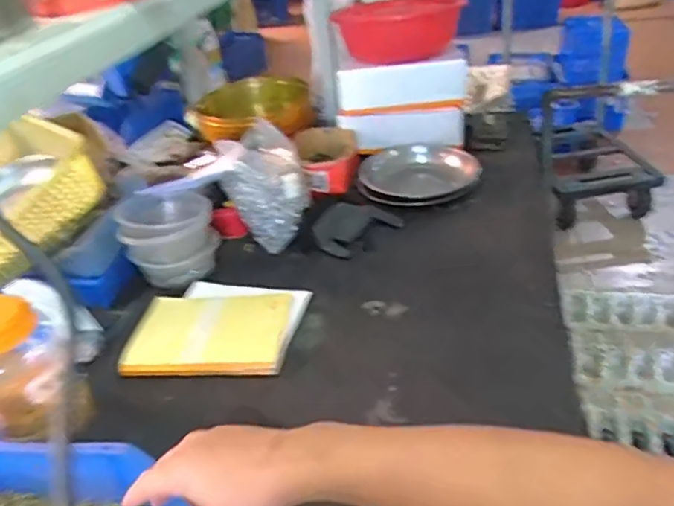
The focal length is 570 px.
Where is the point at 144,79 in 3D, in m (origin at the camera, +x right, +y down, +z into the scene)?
(-0.393, -0.355, 1.165)

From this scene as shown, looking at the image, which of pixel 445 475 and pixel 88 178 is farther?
pixel 88 178

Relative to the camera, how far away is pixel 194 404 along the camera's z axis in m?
0.687

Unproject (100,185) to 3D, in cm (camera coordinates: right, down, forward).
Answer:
(-35.1, -10.0, 84.8)

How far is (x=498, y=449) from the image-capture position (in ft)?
1.179

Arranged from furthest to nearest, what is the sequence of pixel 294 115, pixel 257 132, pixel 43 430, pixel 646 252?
pixel 646 252 > pixel 294 115 > pixel 257 132 > pixel 43 430

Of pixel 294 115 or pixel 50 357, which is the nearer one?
pixel 50 357

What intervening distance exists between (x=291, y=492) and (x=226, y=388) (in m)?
0.321

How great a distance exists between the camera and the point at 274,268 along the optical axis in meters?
0.866

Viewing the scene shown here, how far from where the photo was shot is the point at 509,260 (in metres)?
0.792

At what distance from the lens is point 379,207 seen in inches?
38.90

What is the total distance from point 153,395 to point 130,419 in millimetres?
38

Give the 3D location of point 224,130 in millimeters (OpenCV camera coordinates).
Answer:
(-220, -239, 1113)

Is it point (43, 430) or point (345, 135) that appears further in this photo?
point (345, 135)

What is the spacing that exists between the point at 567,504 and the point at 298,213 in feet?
2.191

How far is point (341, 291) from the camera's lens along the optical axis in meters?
0.791

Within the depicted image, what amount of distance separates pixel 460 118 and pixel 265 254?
1.542ft

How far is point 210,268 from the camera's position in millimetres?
858

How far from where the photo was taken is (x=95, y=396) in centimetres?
70.5

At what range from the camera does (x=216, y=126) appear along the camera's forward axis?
1.125 m

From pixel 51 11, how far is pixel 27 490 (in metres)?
0.452

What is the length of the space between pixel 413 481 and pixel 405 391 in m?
0.293

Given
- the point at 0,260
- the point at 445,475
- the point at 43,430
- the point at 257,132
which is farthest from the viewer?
the point at 257,132
